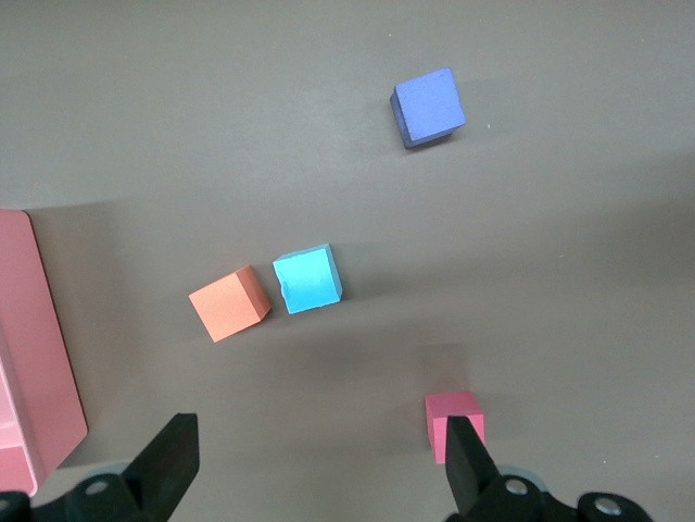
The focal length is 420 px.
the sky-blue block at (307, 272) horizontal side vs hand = left
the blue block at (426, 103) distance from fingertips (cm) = 35.4
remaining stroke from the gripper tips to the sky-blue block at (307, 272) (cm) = 29.0
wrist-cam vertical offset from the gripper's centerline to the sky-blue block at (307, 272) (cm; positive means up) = +3.0
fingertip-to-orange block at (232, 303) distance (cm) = 31.7
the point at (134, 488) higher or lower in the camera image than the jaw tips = lower
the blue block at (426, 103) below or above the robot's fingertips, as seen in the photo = above
